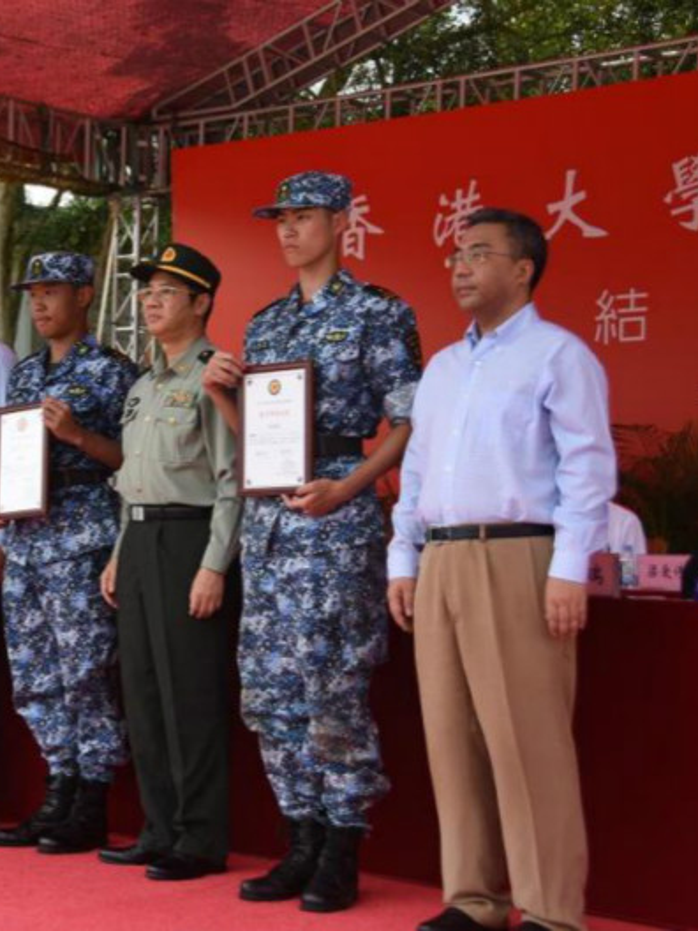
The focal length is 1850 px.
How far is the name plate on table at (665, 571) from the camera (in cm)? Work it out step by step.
Opposite edges: (636, 572), (683, 572)
Real size ≈ 15.3 cm
Size in pixels = 683 − 636 = 47 px
Depth = focal length × real size / size in pixels = 1850 × 15.3 / 47 = 602.2 cm
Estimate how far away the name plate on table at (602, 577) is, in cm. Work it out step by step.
Opposite edges: (605, 551), (605, 596)
Real size ≈ 9.1 cm
Size in pixels = 596 − 551 = 45 px
Depth = focal length × real size / size in pixels = 1850 × 9.1 / 45 = 374.1 cm
